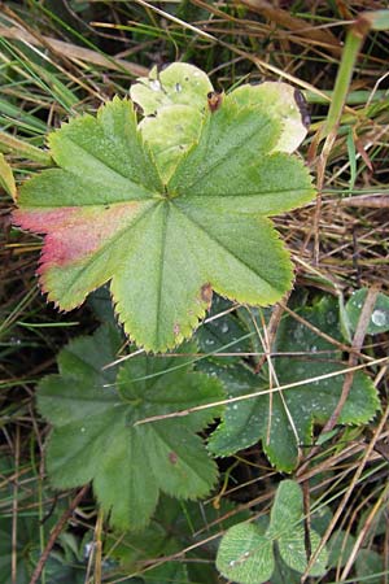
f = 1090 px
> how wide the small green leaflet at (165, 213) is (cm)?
5.5 cm
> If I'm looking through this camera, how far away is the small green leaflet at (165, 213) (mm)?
202 mm
